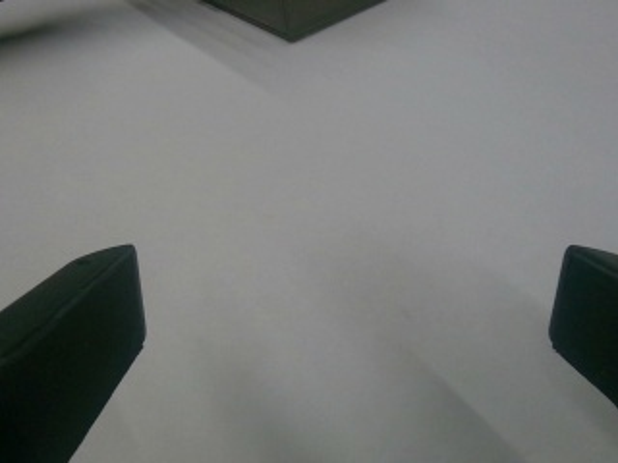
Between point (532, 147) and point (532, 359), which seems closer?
point (532, 359)

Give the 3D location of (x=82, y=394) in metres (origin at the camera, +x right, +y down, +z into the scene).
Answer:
(-0.037, 0.026, 0.066)

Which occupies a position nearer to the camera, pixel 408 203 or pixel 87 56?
pixel 408 203

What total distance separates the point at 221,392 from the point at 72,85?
0.256 metres

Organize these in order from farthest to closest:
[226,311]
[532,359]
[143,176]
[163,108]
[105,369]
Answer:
[163,108], [143,176], [226,311], [532,359], [105,369]

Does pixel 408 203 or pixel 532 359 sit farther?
pixel 408 203

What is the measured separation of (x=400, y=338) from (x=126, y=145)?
17.9 centimetres

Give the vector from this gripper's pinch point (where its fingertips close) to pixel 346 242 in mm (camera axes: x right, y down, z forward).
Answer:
(8, -2, 50)

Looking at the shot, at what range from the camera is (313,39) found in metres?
0.287

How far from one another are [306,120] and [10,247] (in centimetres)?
15.2

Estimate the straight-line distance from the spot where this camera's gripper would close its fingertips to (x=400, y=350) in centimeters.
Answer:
4.2

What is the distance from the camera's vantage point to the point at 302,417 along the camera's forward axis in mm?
121

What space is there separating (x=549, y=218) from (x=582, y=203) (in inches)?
0.62

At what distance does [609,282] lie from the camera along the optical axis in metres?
0.075

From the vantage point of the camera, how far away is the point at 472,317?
0.136m

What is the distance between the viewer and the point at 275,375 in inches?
5.12

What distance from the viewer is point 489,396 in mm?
119

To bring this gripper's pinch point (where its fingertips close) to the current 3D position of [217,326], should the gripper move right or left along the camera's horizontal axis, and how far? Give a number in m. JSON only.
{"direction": "left", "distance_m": 0.038}

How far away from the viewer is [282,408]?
4.85 inches

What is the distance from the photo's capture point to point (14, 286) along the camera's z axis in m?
0.168

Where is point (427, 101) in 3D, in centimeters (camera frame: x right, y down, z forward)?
(6.2, -6.8, 22.1)

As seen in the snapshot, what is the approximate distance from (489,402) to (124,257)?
0.103m

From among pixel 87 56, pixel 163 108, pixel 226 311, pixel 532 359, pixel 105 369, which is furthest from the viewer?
pixel 87 56

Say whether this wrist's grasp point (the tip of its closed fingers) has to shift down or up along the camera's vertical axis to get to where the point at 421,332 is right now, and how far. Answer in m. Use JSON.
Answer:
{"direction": "down", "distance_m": 0.026}

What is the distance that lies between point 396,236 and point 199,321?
0.260 ft

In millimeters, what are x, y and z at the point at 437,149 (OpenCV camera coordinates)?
(59, -38, 194)

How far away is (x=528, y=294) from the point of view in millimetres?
139
